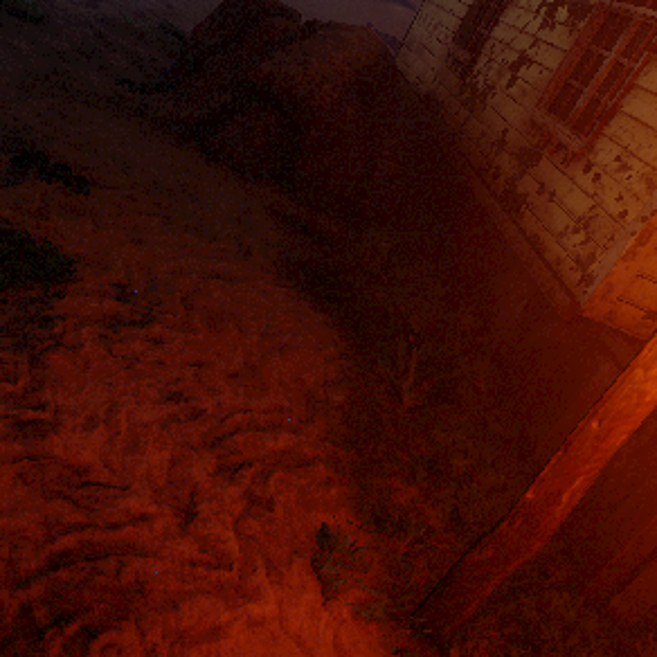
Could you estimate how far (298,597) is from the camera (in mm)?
3294

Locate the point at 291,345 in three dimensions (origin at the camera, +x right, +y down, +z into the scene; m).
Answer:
(-0.29, 0.11, 5.19)

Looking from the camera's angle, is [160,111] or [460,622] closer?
[460,622]

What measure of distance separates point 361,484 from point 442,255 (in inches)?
187

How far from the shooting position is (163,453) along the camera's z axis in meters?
3.60

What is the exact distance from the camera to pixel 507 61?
856cm

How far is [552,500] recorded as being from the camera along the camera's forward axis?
119 inches

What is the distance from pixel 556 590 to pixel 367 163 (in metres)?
5.18

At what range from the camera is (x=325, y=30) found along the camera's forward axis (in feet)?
27.7

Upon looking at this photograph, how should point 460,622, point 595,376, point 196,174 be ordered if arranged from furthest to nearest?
1. point 196,174
2. point 595,376
3. point 460,622

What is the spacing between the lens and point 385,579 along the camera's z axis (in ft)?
11.9

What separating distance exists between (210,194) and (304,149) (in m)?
1.44

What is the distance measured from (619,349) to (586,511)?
46.5 inches

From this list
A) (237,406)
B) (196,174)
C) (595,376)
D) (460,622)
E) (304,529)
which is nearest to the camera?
(460,622)

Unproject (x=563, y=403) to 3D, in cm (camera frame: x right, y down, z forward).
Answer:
(160, 51, 521)

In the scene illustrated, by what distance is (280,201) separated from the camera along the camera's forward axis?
7.59 m

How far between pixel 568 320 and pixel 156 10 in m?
11.0

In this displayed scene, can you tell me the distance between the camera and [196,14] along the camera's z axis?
48.4 ft

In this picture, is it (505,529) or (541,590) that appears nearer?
(505,529)

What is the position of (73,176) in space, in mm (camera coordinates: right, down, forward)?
(-2117, -1255, 5699)

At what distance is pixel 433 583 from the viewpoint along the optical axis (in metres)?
3.81

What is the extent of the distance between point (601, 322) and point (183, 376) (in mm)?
3138
